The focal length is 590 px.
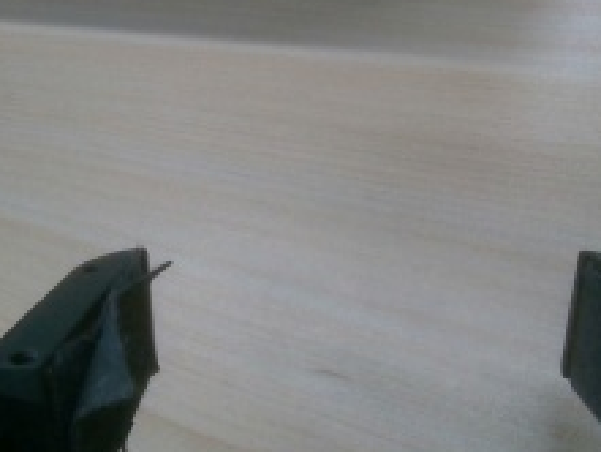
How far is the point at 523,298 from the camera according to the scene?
136 mm

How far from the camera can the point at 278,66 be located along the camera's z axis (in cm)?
20.0

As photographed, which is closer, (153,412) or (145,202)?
(153,412)

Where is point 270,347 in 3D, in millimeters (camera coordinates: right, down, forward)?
(-8, 31, 149)

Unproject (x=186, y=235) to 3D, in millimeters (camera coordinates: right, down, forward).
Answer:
(-34, 3, 175)

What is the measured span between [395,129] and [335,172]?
2.2 centimetres

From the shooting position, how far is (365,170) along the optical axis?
168 millimetres

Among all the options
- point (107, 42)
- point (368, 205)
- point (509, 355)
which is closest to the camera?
point (509, 355)

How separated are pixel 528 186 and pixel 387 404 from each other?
6.6 cm

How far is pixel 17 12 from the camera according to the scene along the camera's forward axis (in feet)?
0.887

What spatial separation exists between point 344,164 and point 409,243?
3.3 cm

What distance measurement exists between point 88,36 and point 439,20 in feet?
0.466

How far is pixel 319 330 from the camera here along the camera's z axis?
147 millimetres

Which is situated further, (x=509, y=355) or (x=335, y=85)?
(x=335, y=85)

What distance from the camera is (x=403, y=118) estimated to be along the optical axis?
0.174 m

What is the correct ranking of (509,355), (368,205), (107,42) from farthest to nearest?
1. (107,42)
2. (368,205)
3. (509,355)

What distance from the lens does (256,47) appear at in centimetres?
20.9

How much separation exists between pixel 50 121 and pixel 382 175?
0.132 meters

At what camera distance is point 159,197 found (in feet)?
0.611

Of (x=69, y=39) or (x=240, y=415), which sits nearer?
(x=240, y=415)

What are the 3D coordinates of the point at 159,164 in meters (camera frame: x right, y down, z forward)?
(-0.046, -0.020, 0.194)

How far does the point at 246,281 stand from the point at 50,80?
0.441 feet

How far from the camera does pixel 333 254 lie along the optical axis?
15.7cm
